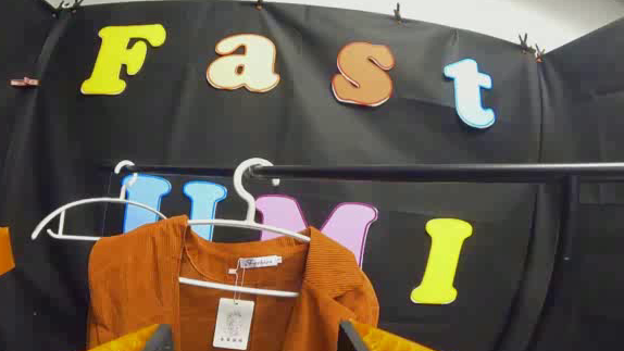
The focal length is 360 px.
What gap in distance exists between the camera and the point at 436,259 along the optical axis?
0.95 m

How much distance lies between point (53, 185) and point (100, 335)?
0.79m

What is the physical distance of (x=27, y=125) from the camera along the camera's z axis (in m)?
0.87

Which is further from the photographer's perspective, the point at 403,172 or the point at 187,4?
the point at 187,4

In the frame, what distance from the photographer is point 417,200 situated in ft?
3.23

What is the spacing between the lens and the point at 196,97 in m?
1.00

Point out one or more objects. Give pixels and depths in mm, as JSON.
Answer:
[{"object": "rail", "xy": [446, 172], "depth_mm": 313}]

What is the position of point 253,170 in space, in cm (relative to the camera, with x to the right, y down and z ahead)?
(-7.6, -0.8, 45.1)

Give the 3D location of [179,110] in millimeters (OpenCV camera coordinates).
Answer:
(-399, -228, 984)

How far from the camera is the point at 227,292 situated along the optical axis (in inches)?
17.68

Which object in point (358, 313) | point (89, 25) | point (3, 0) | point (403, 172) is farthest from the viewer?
point (89, 25)

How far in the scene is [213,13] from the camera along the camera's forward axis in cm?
108.0

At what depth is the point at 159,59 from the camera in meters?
1.01

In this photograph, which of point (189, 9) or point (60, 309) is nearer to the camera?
point (60, 309)

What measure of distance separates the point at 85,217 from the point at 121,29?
0.78 meters

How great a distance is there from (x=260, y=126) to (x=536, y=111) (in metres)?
1.07

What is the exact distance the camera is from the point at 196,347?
0.43 m

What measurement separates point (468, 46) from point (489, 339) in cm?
119.5
